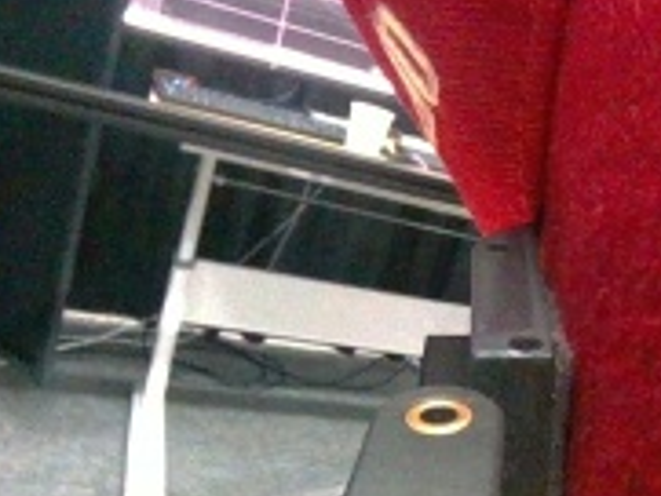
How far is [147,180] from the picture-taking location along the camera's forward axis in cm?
204.0

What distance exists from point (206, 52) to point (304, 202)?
1.671 ft

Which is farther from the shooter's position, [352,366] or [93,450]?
[352,366]

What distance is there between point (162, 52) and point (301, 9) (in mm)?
275

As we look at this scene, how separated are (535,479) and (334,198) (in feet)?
6.416

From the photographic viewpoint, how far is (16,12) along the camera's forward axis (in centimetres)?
158.6

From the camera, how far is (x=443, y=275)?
2.189 meters

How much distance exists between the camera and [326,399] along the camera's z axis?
2081 mm

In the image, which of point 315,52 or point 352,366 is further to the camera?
point 352,366

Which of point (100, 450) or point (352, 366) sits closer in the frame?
point (100, 450)

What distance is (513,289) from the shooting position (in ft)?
0.299

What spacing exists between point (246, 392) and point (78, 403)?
39.1cm

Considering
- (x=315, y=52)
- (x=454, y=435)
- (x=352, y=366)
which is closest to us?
(x=454, y=435)

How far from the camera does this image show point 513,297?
9.0 centimetres

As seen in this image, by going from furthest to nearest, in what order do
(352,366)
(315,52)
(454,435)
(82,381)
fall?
1. (352,366)
2. (82,381)
3. (315,52)
4. (454,435)

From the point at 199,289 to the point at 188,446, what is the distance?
1.077 feet

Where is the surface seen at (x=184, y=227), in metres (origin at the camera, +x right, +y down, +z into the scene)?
(-0.276, -0.039, 1.648)

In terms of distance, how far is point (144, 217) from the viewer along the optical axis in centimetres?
207.0

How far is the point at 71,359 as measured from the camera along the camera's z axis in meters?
1.947

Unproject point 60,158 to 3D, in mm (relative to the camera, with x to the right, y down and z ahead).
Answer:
(-476, -162, 1564)

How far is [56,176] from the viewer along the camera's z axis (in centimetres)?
157.5

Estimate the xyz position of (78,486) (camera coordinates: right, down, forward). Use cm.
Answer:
(-43.9, 43.1, 152.3)

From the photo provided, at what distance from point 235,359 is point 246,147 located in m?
1.168
